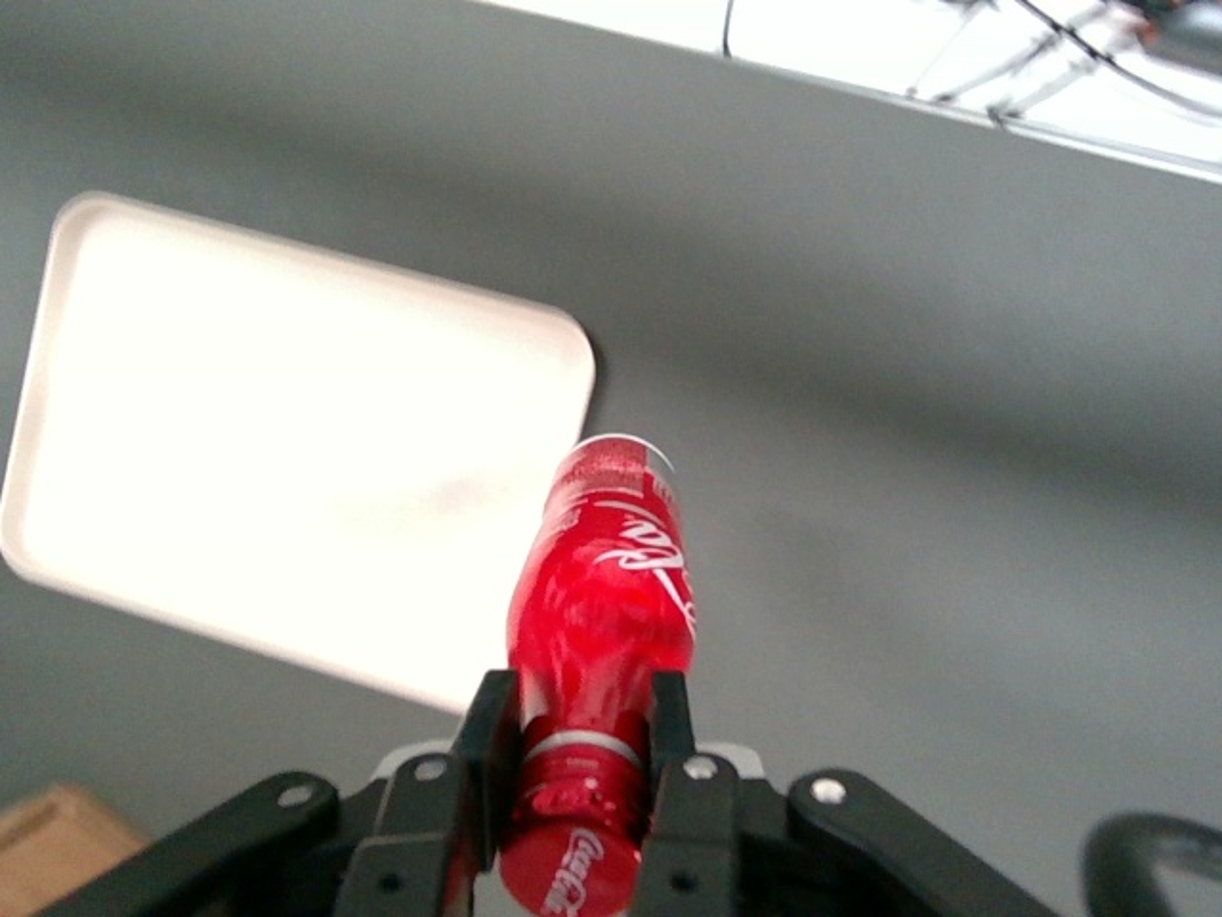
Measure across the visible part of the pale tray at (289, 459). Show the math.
Actual span ≈ 27.5 cm
Edge pixels: (222, 639), (338, 257)
Span in the image = √((338 − 222)² + (639 − 257)²) = 399 px
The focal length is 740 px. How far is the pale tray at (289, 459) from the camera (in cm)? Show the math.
Depth = focal length × actual span ÷ span in the image = 740 × 27.5 ÷ 399 = 51.0 cm
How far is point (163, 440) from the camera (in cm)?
50.2
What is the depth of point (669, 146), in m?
0.472
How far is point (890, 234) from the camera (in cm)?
46.4
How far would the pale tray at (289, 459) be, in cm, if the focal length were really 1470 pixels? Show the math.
Depth = focal length × actual span ÷ span in the image = 1470 × 27.5 ÷ 399 = 101.3 cm
